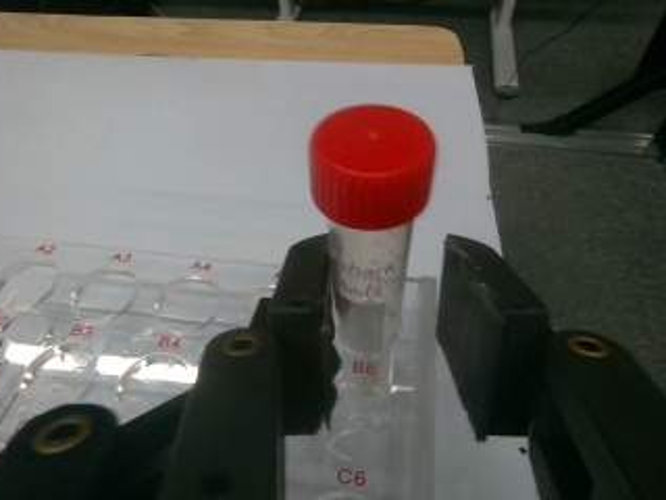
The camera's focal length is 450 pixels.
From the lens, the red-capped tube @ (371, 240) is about 6.8cm away.
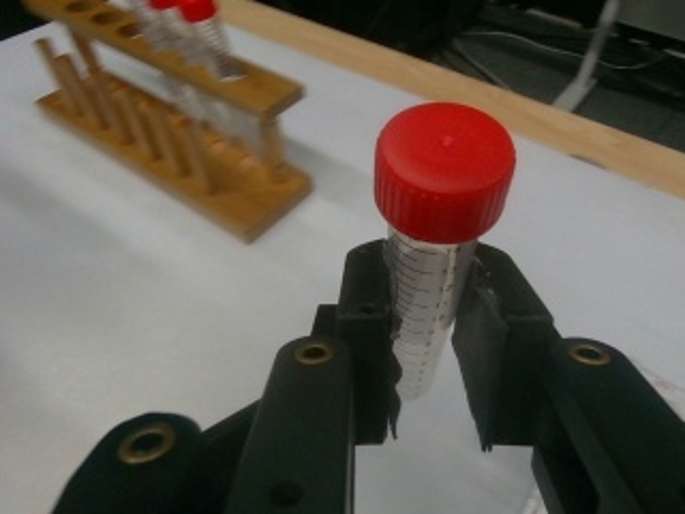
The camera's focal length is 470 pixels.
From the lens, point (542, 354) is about 7.2cm away.
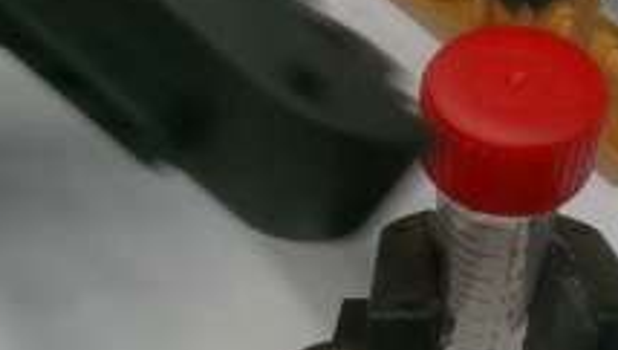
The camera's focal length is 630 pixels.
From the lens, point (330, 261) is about 24.8cm away.
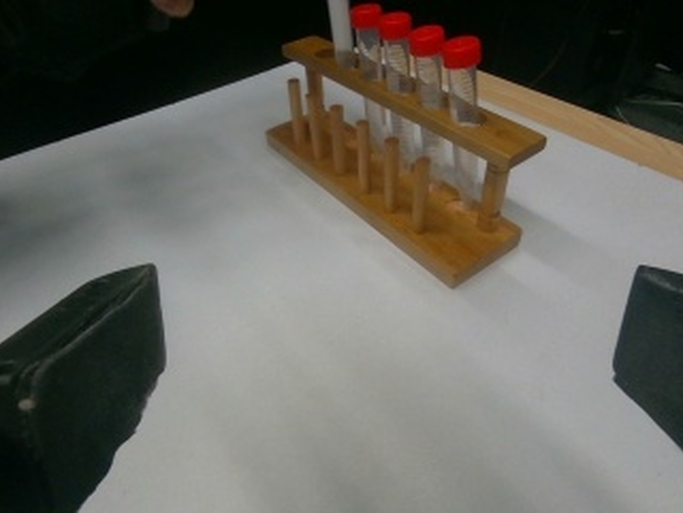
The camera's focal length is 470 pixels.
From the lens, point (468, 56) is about 25.5cm away.
